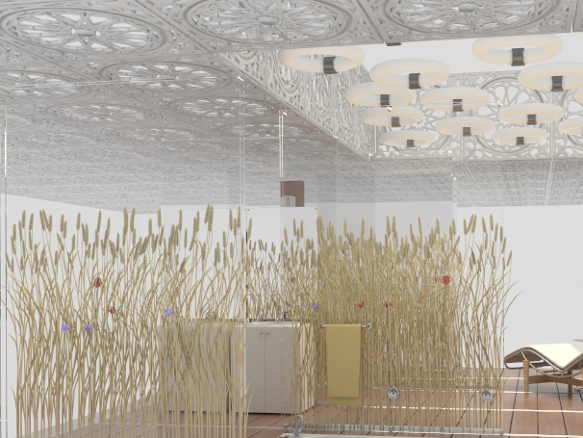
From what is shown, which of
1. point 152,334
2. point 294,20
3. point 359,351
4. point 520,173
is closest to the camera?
point 294,20

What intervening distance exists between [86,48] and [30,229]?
1.33 metres

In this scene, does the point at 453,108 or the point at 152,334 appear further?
the point at 453,108

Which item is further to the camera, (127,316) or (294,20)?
(127,316)

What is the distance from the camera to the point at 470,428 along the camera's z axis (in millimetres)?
6489

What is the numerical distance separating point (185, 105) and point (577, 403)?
4740 mm

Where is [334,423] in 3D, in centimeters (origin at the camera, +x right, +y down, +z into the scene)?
(34, 164, 680)

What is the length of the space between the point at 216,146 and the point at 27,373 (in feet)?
6.91

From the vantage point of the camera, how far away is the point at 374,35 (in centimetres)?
555

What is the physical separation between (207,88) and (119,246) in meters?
1.25

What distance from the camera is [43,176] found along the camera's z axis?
6.23 metres

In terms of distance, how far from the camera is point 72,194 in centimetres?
616

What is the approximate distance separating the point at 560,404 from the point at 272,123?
401 centimetres

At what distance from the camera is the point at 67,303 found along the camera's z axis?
6116 millimetres

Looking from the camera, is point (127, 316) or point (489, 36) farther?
point (127, 316)

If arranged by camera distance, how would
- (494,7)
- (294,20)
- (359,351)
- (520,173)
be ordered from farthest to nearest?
(520,173) > (359,351) > (294,20) > (494,7)

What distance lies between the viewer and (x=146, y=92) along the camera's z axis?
19.8 feet

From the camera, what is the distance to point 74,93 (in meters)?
6.20

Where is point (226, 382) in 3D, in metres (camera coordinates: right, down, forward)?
(-0.44, 1.10, 5.75)

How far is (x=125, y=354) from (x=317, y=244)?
182cm

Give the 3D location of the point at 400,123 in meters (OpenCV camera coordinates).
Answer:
(0.87, -0.76, 6.80)

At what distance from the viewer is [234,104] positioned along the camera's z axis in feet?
19.2

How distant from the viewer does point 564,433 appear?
6.43 meters
